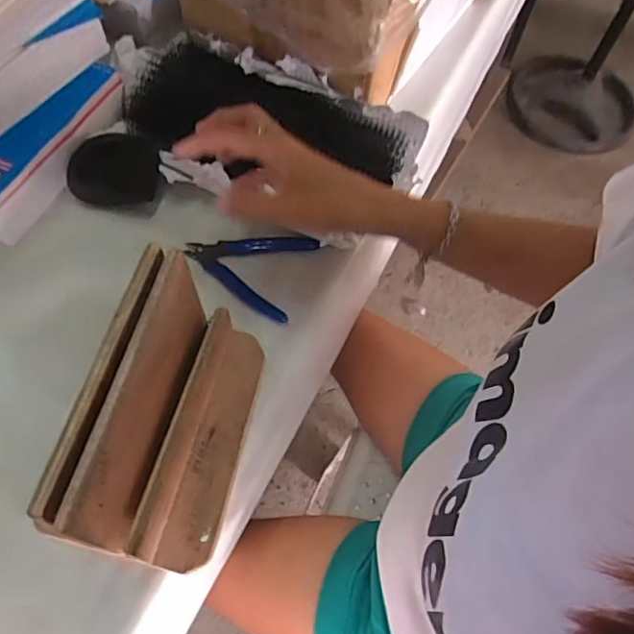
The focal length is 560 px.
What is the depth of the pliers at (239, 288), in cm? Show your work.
Edge pixels: (184, 250), (320, 250)
Physical size across the view ≈ 12.7 cm
Apparent size = 320 - 184 = 136 px
Depth = focal length * physical size / apparent size = 560 * 12.7 / 136 = 52.3 cm
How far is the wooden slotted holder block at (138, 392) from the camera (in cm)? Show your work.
Edge pixels: (183, 253), (64, 540)
Physical size across the view ≈ 22.6 cm
Apparent size = sqrt((183 - 64)^2 + (540 - 253)^2) = 311 px
Depth = focal length * physical size / apparent size = 560 * 22.6 / 311 = 40.7 cm
